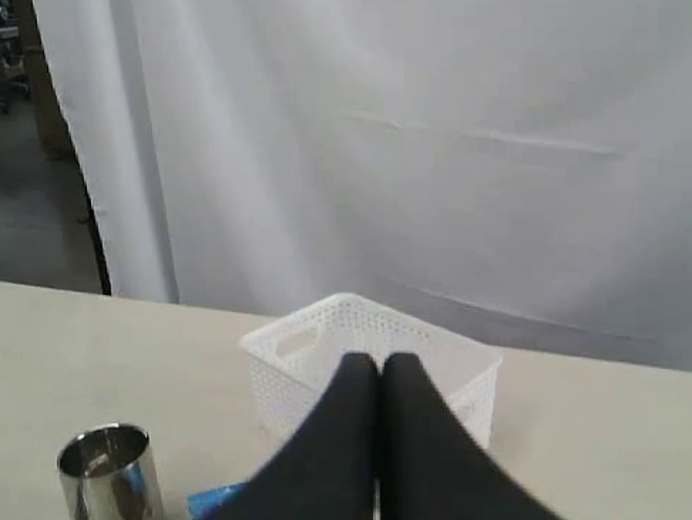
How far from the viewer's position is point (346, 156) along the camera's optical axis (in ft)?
3.615

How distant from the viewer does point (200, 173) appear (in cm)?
117.3

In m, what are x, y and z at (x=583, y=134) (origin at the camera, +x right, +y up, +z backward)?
(0.331, 0.175, -0.968)

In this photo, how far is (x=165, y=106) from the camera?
3.753 feet

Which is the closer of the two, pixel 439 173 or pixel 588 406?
pixel 588 406

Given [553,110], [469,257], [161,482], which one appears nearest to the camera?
[161,482]

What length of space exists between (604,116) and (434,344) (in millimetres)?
467

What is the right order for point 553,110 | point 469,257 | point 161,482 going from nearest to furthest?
1. point 161,482
2. point 553,110
3. point 469,257

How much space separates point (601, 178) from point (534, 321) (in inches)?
9.84

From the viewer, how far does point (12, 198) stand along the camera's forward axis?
13.306 feet

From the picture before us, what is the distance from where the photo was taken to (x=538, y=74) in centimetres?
95.6

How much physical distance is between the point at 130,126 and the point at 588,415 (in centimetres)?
86.2

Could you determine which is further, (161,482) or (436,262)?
(436,262)

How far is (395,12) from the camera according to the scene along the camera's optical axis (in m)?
0.988

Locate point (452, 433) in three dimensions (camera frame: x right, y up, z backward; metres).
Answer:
(0.013, -0.022, -0.089)

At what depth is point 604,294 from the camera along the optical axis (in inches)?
41.19

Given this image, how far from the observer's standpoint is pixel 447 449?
8.5 centimetres

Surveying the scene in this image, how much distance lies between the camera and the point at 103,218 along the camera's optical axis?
1.278m

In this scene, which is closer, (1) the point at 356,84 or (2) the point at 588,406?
(2) the point at 588,406

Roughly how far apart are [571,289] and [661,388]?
1.179ft

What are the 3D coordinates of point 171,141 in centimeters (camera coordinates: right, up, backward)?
(-29.1, 19.8, -117.1)

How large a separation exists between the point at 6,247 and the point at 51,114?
1.432 meters

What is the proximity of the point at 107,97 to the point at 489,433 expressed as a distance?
84.0cm
